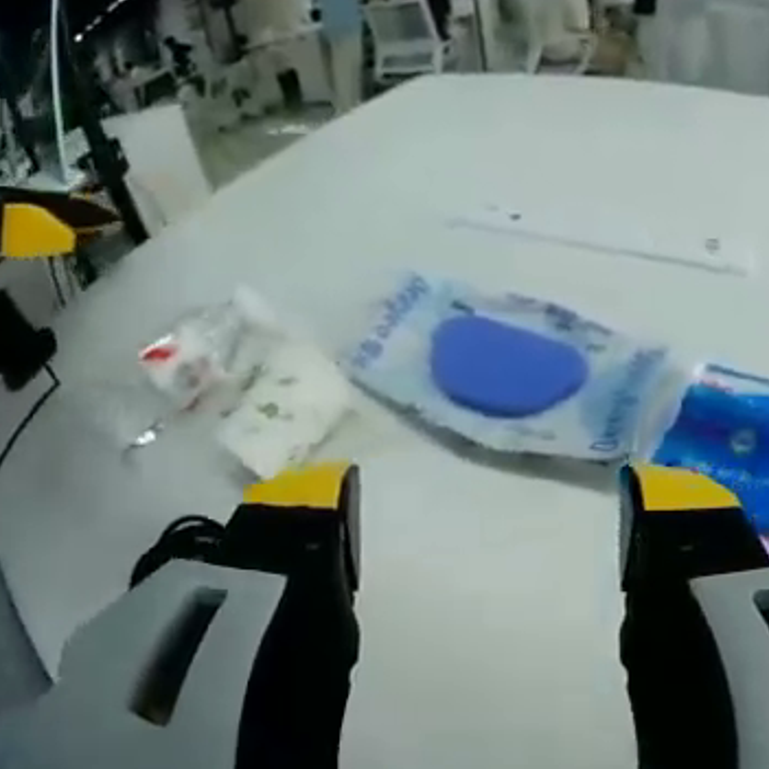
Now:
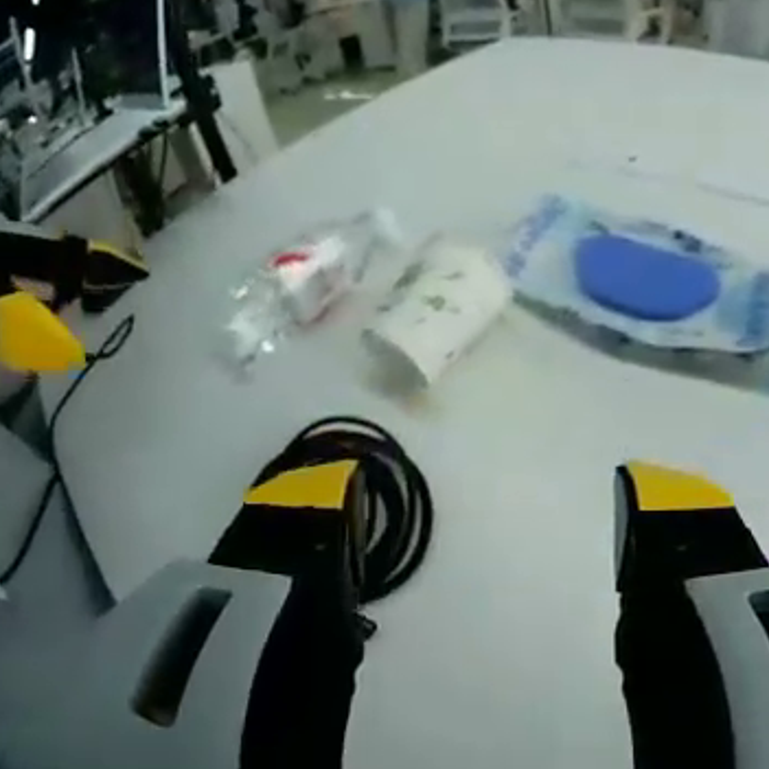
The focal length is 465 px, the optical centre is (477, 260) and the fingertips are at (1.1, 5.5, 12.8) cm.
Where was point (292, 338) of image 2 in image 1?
[169, 427]
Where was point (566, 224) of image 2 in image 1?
[428, 304]
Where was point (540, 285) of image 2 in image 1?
[390, 378]
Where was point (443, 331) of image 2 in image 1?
[278, 439]
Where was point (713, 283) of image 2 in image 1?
[580, 369]
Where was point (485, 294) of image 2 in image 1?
[321, 398]
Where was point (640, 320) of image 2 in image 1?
[490, 419]
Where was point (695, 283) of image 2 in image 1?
[559, 370]
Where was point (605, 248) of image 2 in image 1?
[465, 333]
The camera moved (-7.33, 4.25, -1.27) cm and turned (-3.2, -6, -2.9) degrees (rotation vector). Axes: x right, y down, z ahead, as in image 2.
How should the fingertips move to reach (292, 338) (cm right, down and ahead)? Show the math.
Same point in image 1: (169, 427)
Lens distortion: too large to triangulate
Depth ≈ 33.6 cm
Right of the camera ≈ -14.3 cm
Down from the camera ≈ 6.1 cm
From the fingertips = (right, down, depth) − fingertips = (-14.3, 6.1, 33.6) − (1.1, 5.5, 12.8) = (-15.4, 0.6, 20.8) cm
Between the fingers? no
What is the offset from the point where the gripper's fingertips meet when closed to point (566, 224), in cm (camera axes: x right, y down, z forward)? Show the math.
Same point in image 1: (428, 304)
Lens distortion: small
With the camera's turn undone = (428, 304) rotated by (3.2, 6, 2.9) degrees = (475, 276)
Shift in x = 475 − 566 = -91 px
Pixels from centre = 475 − 477 = -2 px
Depth = (focal length × move right − pixels from centre × move ahead) ÷ shift = (465 × (-7.33) − (-2) × (-1.27)) ÷ (-91) = (-3408.45 − 2.54) ÷ (-91) = -3410.99 ÷ (-91) = 37.5 cm
Right of the camera = (x − centre x) × depth ÷ focal length = (566 − 477) × 37.5 ÷ 465 = 7.2 cm
Down from the camera = (y − centre y) × depth ÷ focal length = (224 − 260) × 37.5 ÷ 465 = -2.9 cm
From the fingertips = (right, down, depth) − fingertips = (7.2, -2.9, 37.5) − (1.1, 5.5, 12.8) = (6.1, -8.4, 24.7) cm
Between the fingers? no
